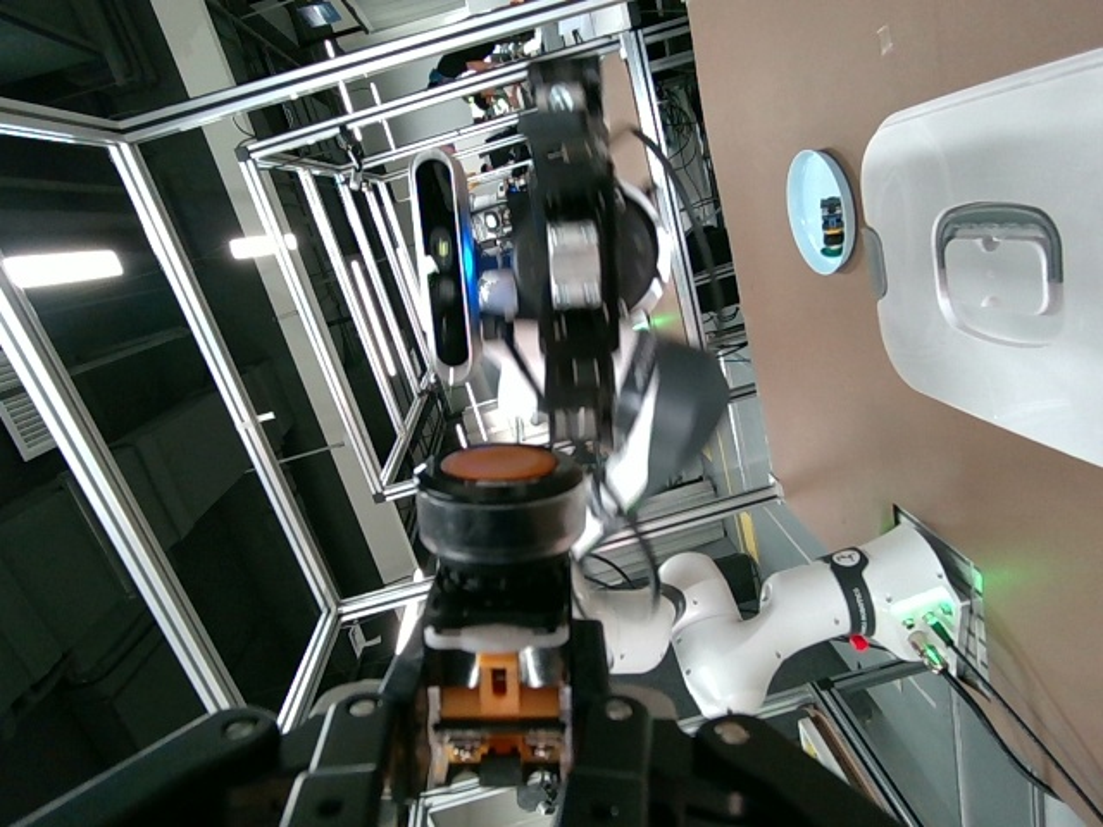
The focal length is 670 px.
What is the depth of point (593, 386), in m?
0.281
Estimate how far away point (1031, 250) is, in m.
0.418
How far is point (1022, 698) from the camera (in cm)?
84.5
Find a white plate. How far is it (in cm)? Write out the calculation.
Location: (817, 180)
Edge pixels: (811, 150), (831, 273)
Size in the image = √((831 − 811)² + (273 − 150)²) = 125 px
Physical size ≈ 18.1 cm
Distance from the camera = focal length × physical size ÷ size in the image = 670 × 18.1 ÷ 125 = 97.0 cm
